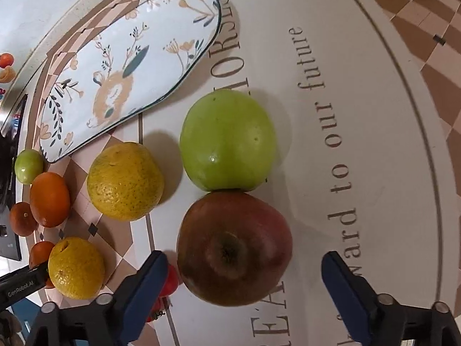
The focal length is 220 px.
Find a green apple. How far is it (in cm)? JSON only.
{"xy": [227, 140], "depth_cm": 10.5}
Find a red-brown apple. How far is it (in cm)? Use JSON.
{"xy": [234, 267], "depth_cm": 9.2}
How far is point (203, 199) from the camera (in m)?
0.11
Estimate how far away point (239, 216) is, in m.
0.10
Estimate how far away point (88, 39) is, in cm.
22.7
